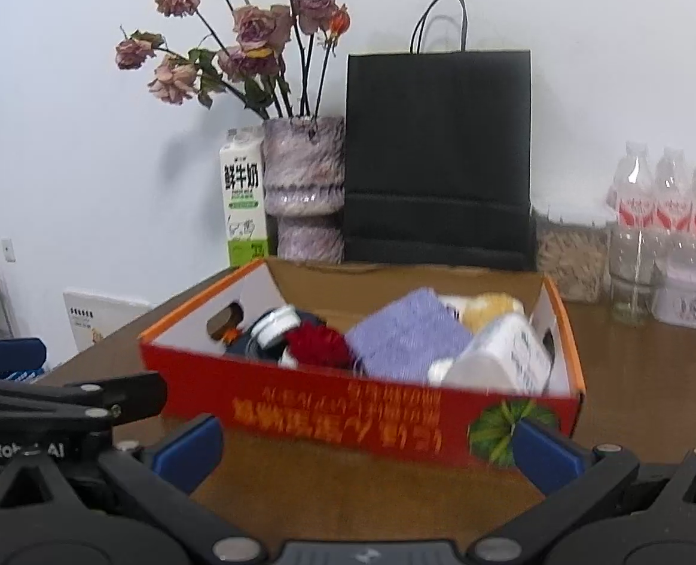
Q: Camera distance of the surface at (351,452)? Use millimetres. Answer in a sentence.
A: Relative to the camera, the surface at (351,452) sits at a depth of 301 mm.
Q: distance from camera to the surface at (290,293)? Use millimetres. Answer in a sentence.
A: From where the picture was taken, the surface at (290,293) is about 535 mm away.
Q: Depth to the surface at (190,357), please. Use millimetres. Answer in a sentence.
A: The depth of the surface at (190,357) is 310 mm.
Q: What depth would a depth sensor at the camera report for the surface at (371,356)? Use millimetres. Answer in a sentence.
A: From the viewpoint of this photo, the surface at (371,356) is 350 mm away.
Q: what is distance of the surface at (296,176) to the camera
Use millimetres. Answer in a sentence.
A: In camera coordinates, the surface at (296,176) has a depth of 626 mm.
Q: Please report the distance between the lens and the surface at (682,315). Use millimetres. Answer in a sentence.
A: Along the camera's viewing axis, the surface at (682,315) is 456 mm out.
